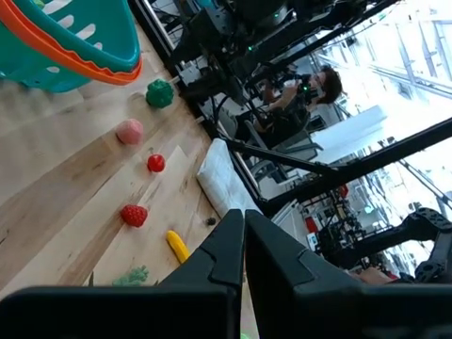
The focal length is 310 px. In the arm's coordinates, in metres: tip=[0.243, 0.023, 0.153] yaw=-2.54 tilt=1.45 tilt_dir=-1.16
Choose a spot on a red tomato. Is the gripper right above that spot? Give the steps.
Red tomato: pixel (156, 164)
Going straight down, the gripper lands: left of the image
Gap right in the image ≈ 0.073 m
Gap up in the image ≈ 0.283 m
Image right, in the arm's axes = (cos(yaw), sin(yaw)) = (cos(-2.54), sin(-2.54)) = (-0.824, -0.566)
Image up, in the arm's axes = (-sin(yaw), cos(yaw)) = (0.566, -0.824)
Move = gap right × image right + gap up × image up = 0.073 × (-0.824, -0.566) + 0.283 × (0.566, -0.824) = (0.100, -0.275) m
Target = tip + move = (0.243, 0.023) + (0.100, -0.275) = (0.343, -0.252) m
Length of the move = √(0.100² + (-0.275)²) = 0.293 m
Lined up (within 0.02 m)? 0.293 ≥ 0.02, so no
